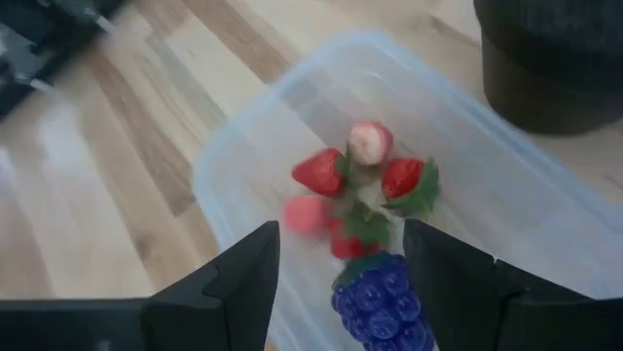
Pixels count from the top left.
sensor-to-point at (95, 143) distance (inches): 12.7
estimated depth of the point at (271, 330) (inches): 8.3
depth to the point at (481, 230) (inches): 7.5
